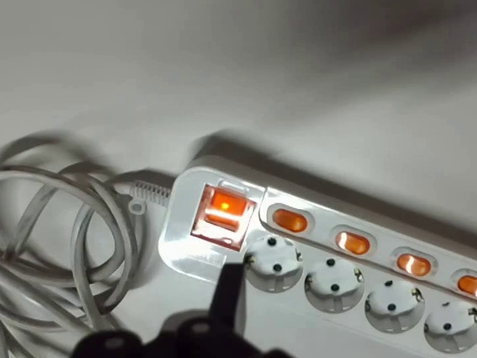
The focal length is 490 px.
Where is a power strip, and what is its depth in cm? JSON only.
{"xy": [345, 265], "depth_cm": 30.7}
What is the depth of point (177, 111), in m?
0.318
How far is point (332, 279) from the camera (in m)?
0.315
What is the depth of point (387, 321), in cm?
32.2
